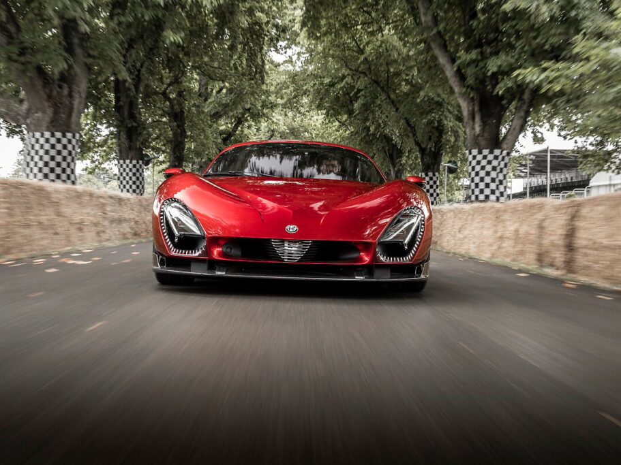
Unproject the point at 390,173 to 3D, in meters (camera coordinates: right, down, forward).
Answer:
(4.80, -3.58, 31.63)

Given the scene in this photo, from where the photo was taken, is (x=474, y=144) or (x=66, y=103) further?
(x=474, y=144)

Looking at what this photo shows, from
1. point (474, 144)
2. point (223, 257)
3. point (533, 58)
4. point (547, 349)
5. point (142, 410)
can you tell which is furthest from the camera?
point (474, 144)

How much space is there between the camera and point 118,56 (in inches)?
506

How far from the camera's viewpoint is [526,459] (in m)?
1.48

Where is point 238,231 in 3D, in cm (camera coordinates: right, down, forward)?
(-53, -1, 388)

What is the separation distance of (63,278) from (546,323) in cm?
440

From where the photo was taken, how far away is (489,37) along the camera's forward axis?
1371 cm

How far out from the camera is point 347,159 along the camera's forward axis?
18.4 feet

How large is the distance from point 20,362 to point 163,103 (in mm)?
24005

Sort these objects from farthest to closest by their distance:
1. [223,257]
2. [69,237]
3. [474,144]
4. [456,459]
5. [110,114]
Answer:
[110,114]
[474,144]
[69,237]
[223,257]
[456,459]

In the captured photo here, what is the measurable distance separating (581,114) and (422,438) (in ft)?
44.0

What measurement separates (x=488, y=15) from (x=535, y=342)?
477 inches

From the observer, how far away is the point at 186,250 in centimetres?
403

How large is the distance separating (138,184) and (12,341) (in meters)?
19.9

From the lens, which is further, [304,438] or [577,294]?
[577,294]

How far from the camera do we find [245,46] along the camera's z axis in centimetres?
1949

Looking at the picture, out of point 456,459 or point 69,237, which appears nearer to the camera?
point 456,459

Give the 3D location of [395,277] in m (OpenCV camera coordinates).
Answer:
(0.67, 0.35, 4.13)

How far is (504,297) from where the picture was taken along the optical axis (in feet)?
15.6

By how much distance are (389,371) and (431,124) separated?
23.5 m

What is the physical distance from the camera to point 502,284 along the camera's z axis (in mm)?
5841

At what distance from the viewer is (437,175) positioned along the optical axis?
2629cm
